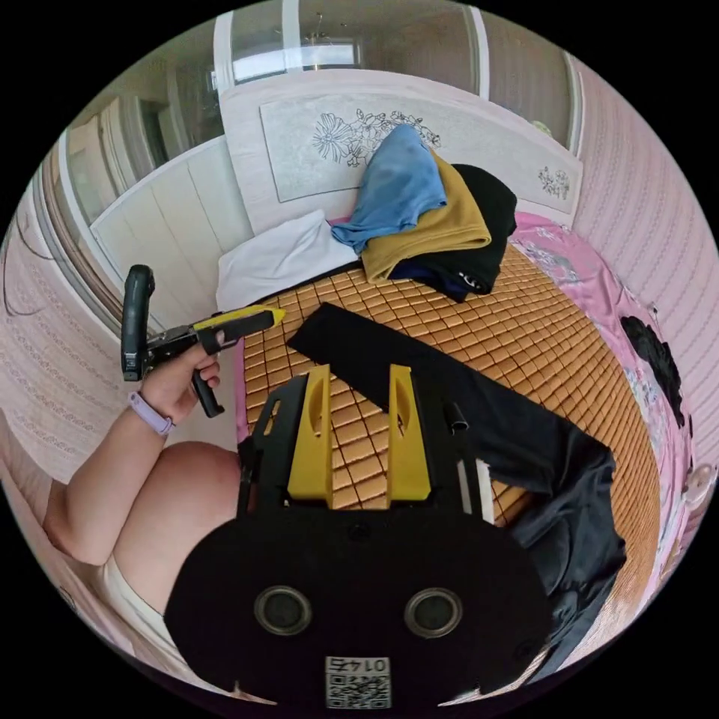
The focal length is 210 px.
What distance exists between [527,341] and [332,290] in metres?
0.438

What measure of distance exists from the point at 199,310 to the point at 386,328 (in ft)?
3.175

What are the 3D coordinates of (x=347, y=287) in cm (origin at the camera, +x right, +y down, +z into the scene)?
(-2.9, -17.1, 44.2)

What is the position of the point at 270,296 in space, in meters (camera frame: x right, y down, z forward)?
(-0.205, -0.158, 0.437)

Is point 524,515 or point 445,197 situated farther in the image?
point 445,197

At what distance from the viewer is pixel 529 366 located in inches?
12.95

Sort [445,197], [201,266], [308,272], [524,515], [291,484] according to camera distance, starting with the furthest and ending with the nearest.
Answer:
[201,266], [308,272], [445,197], [524,515], [291,484]

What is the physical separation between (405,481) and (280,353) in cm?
34.2

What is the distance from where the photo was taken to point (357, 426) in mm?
289

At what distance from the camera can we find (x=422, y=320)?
0.388 m

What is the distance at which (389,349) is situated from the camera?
0.351 meters

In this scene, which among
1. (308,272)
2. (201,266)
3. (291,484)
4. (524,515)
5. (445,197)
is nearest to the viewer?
(291,484)

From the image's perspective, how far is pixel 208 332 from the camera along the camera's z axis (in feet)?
0.591

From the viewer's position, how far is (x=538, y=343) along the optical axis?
1.170ft

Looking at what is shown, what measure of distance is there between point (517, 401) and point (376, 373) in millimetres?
248

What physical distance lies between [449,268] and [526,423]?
316mm

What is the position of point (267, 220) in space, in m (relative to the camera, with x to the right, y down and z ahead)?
(-0.302, -0.465, 0.539)

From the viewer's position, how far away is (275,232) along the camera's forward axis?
469 millimetres

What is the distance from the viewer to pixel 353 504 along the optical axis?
23.5 centimetres

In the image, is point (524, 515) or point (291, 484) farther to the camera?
point (524, 515)

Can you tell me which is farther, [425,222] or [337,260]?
[337,260]

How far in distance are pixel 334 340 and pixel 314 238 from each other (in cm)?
29.5

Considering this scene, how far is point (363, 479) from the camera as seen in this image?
0.824 ft
